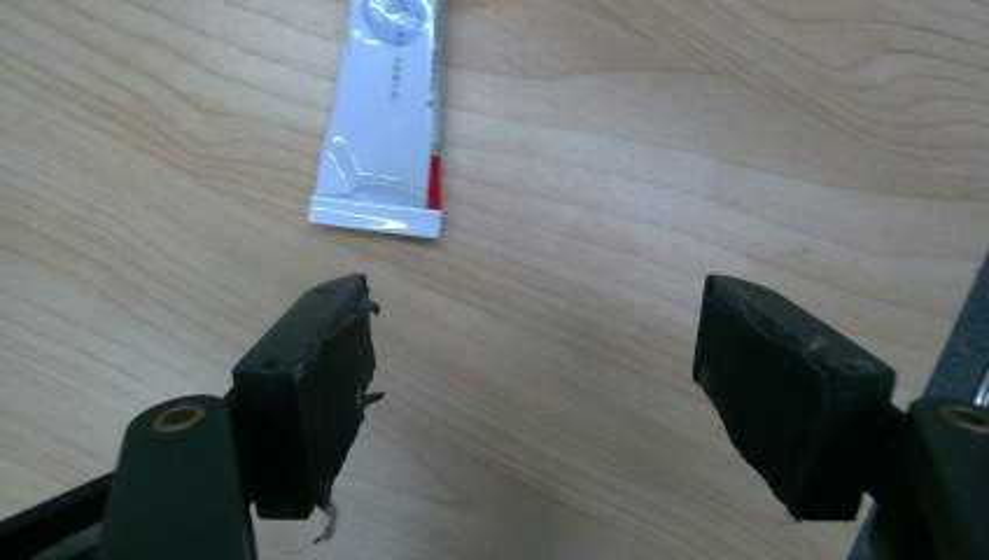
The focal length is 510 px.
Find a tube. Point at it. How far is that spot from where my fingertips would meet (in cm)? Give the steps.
Where the fingertips would meet: at (533, 309), depth ~ 11.2 cm
Tube: at (390, 115), depth ~ 12.8 cm
Ahead = object depth - fingertip depth = 12.8 - 11.2 = 1.6 cm
Right of the fingertips ~ -3.5 cm
Down from the fingertips ~ -4.8 cm
Distance = sqrt(ahead**2 + right**2 + down**2) = sqrt(1.6**2 + (-3.5)**2 + (-4.8)**2) = 6.2 cm
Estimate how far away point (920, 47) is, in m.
0.139
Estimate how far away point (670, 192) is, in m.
0.138
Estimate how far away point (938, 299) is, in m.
0.138
